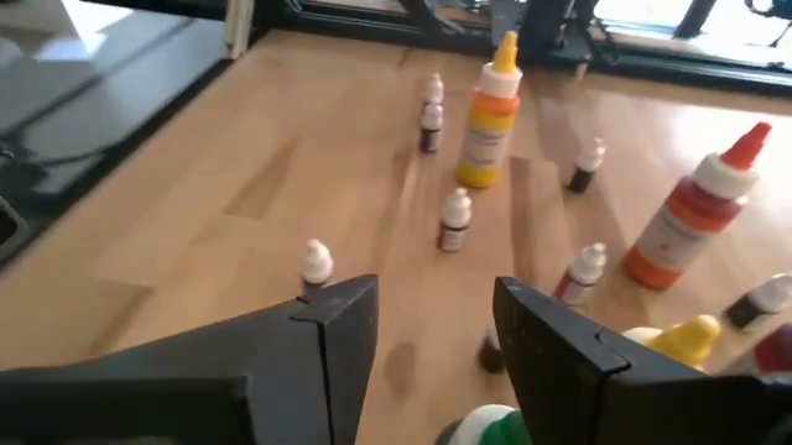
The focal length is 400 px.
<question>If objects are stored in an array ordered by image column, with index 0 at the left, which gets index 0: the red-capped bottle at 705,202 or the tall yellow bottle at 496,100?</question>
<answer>The tall yellow bottle</answer>
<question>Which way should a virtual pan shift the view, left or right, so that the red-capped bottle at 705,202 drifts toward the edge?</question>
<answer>Left</answer>
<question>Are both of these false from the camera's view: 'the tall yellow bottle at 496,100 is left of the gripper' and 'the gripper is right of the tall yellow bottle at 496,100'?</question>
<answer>Yes</answer>
